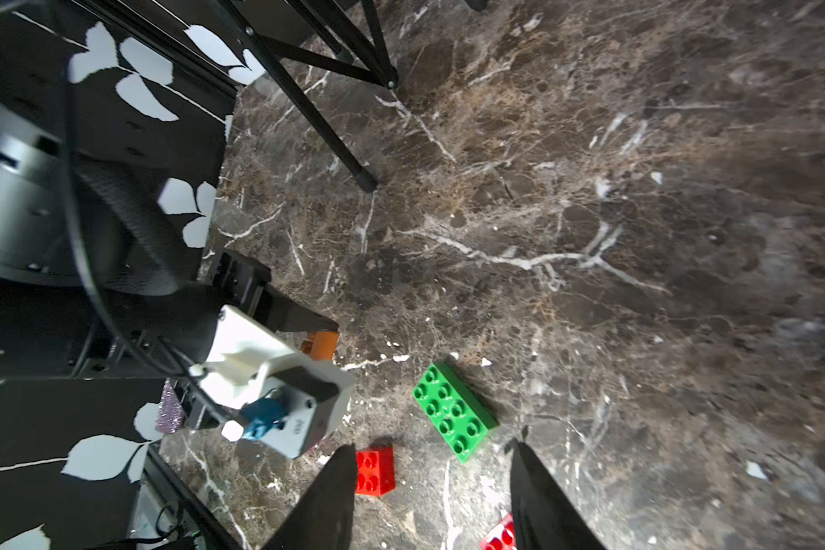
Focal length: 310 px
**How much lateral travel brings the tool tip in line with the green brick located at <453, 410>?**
right 0.7 inches

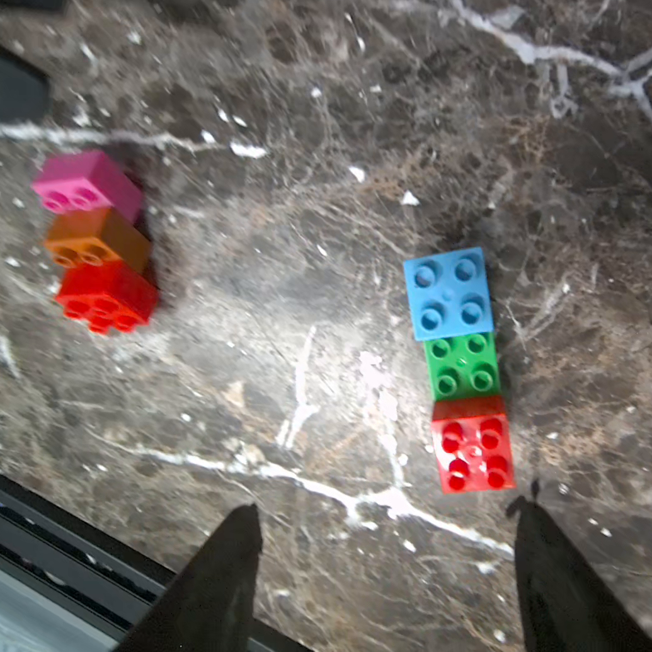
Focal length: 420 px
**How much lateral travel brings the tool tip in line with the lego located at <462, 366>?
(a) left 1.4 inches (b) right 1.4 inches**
b

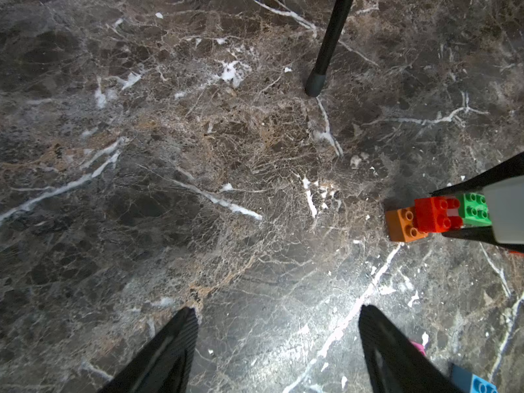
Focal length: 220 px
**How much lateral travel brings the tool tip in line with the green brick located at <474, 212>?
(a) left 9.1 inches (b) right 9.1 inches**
b

